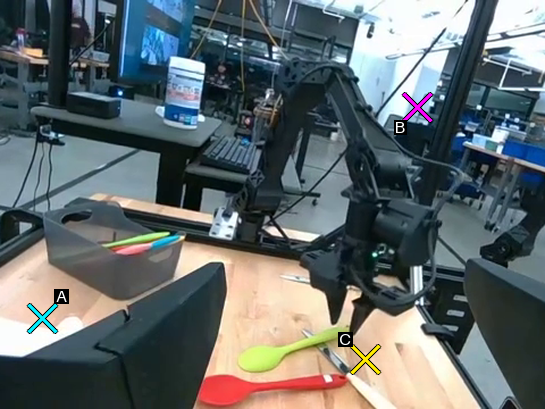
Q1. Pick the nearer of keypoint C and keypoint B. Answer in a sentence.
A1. In this photo, of keypoint C and keypoint B, the one closer to the camera is keypoint C.

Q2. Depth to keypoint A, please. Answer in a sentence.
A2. From the look of it, keypoint A is 50.6 centimetres from the camera.

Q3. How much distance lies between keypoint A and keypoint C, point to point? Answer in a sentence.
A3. The distance from keypoint A to keypoint C is 44.8 centimetres.

